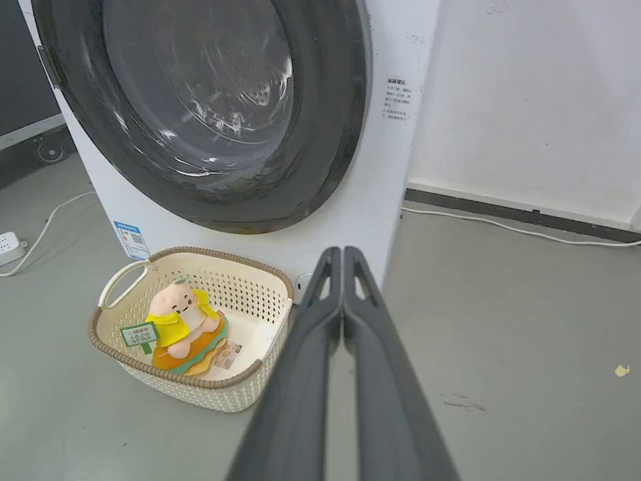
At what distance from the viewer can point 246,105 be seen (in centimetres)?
50.4

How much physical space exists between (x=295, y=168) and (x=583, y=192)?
0.878 m

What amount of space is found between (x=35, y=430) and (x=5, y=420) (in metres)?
0.065

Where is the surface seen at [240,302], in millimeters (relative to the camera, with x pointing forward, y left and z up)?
(687, 167, -127)

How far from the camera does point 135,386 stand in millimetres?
598

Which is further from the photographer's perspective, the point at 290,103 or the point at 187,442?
the point at 187,442

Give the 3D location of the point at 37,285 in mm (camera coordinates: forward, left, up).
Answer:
(781, 669, -107)

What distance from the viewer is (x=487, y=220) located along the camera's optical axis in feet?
3.252

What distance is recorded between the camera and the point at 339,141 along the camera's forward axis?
1.272 feet

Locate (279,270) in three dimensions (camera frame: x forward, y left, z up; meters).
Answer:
(0.643, 0.081, -0.057)

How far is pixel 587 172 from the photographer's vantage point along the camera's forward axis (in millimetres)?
837

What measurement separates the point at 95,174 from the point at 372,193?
0.553 meters

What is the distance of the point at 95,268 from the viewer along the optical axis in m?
0.828

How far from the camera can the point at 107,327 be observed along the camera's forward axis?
1.762 feet

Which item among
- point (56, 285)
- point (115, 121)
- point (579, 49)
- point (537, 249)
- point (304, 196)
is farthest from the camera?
point (537, 249)

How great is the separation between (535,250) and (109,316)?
1.016 metres

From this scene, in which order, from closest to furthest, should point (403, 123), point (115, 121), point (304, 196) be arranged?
point (403, 123), point (304, 196), point (115, 121)

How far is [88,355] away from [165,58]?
0.565 meters

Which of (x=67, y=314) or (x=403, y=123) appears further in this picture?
(x=67, y=314)

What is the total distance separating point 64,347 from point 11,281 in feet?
0.963

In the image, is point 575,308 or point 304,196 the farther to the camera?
point 575,308

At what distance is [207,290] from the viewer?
0.699 m

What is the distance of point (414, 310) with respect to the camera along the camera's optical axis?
0.737 metres
